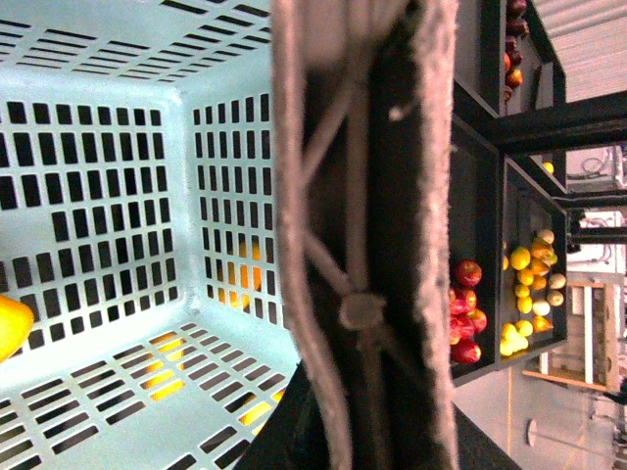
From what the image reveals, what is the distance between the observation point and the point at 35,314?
12.8 centimetres

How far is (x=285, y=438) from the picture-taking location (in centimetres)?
6.0

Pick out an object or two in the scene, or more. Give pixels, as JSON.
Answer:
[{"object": "basket handle", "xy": [362, 246]}, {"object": "basket wall", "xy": [98, 196]}]

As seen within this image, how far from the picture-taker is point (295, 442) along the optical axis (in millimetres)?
59

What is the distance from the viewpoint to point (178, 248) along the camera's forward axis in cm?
16.4
